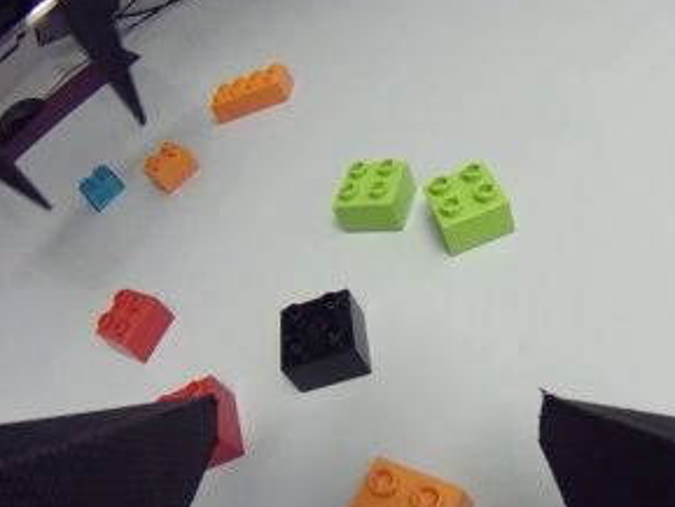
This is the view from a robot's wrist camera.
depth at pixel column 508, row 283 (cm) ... 21.1
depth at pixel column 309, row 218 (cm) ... 29.2
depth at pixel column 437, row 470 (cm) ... 17.1
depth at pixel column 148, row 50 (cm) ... 74.7
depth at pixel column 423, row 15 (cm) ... 42.9
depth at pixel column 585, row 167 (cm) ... 23.8
